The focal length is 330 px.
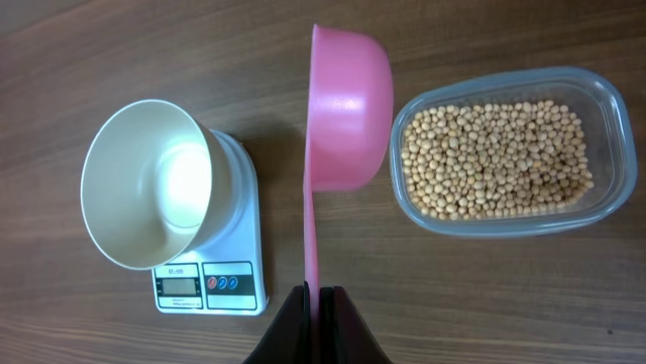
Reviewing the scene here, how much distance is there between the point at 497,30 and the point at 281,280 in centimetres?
34.2

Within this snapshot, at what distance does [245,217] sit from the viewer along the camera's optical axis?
1.196 feet

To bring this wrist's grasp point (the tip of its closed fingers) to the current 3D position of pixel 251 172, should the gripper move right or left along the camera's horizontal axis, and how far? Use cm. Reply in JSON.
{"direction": "left", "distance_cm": 7.7}

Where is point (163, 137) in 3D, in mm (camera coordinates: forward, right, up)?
(371, -178, 51)

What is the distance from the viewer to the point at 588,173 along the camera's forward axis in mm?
248

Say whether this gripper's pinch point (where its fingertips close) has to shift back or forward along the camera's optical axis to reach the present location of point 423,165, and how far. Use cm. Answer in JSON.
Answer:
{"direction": "forward", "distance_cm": 16.8}

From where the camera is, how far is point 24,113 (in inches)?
22.03

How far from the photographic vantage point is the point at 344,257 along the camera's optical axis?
347 mm

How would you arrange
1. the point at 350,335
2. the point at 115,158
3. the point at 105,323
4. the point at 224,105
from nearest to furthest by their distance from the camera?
the point at 350,335
the point at 115,158
the point at 224,105
the point at 105,323

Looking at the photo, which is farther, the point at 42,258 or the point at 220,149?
the point at 42,258

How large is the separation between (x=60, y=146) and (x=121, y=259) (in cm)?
32.7

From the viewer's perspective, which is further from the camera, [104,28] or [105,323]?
[104,28]

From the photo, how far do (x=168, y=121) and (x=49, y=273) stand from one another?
359mm

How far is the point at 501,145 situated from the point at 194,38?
0.40m

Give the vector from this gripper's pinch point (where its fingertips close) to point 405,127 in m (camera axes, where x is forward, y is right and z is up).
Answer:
(0.177, 0.071, 0.079)

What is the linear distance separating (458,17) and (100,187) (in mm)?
419

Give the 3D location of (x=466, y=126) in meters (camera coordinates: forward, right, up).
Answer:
(0.267, 0.121, 0.045)

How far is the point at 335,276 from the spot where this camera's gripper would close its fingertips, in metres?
0.26

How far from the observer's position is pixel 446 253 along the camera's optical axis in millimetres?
314

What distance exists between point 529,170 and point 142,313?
18.76 inches

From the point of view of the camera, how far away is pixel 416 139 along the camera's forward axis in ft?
0.88

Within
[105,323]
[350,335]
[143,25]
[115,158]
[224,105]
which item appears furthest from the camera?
[143,25]

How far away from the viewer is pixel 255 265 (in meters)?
0.36

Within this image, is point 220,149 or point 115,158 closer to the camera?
point 220,149

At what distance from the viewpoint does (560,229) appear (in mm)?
227

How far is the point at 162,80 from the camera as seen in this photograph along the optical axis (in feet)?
1.51

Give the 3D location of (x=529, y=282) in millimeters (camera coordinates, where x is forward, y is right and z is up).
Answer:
(289, 187, -90)
